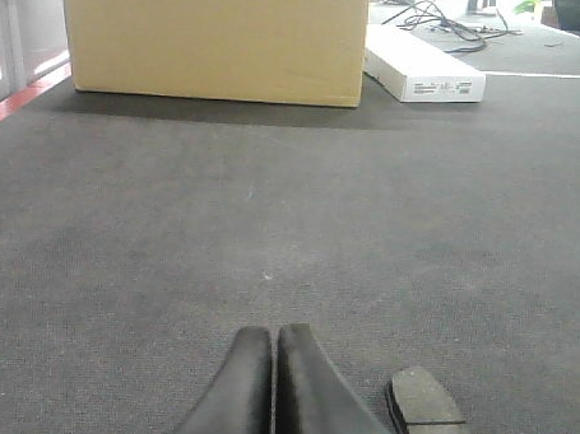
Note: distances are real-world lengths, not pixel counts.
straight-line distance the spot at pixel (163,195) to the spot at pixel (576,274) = 384 mm
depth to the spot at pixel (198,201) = 622 mm
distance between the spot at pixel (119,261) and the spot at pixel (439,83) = 710 mm
